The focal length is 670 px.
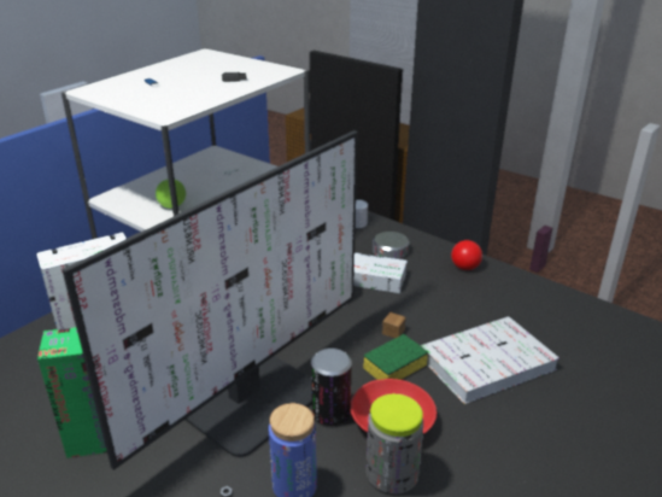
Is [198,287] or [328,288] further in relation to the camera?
[328,288]

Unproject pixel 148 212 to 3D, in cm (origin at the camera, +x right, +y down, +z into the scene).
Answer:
(-35.7, -7.0, 129.7)

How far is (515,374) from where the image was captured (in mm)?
1226

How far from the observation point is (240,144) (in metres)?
1.881

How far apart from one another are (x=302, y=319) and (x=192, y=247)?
0.341 m

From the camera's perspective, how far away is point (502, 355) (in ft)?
4.150

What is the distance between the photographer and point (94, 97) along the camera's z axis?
47.25 inches

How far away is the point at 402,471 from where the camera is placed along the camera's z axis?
0.999 meters

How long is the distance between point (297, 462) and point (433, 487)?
22.9 cm

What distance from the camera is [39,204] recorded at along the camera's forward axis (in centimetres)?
145.0

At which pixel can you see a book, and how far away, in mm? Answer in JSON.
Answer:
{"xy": [488, 360], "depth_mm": 1253}

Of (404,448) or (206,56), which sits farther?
(206,56)

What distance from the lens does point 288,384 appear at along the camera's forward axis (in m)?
1.217

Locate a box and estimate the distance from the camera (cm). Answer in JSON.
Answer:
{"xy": [379, 273], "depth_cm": 148.0}

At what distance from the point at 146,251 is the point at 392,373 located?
541 mm

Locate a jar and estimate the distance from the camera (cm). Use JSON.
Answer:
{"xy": [293, 452], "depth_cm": 94.7}

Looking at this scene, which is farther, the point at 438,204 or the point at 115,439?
the point at 438,204

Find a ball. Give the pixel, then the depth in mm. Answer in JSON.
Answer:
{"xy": [467, 255], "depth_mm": 1519}

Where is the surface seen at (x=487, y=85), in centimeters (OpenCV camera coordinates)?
(56.3, -59.0, 249.2)

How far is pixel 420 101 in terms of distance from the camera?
8.880ft

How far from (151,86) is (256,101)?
2.129 feet
